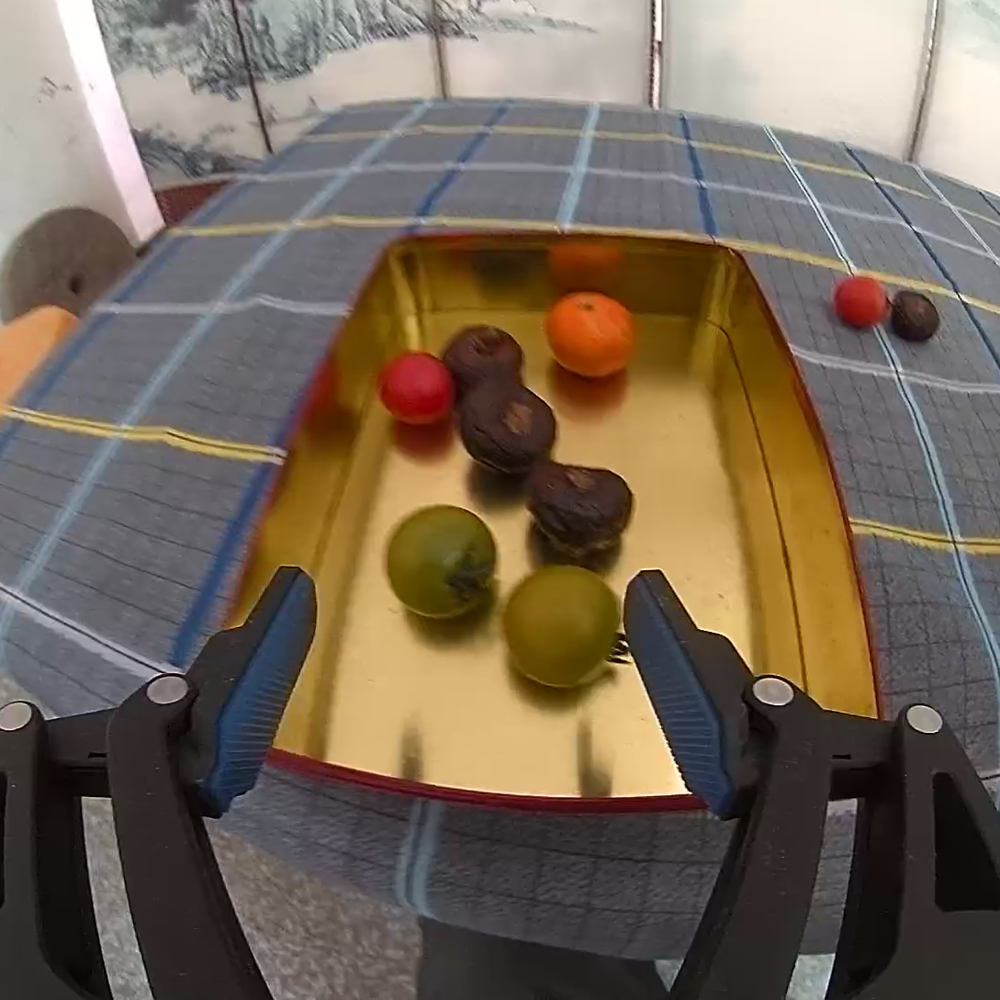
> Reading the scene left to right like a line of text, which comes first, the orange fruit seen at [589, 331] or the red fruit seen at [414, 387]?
the red fruit
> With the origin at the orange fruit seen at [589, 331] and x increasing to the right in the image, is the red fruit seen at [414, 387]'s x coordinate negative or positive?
negative
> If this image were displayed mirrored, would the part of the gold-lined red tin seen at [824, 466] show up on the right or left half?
left
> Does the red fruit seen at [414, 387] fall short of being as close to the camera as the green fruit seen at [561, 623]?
yes
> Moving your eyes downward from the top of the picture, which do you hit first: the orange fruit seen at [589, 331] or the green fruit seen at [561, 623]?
the orange fruit
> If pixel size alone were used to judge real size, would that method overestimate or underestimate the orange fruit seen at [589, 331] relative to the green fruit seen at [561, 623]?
underestimate
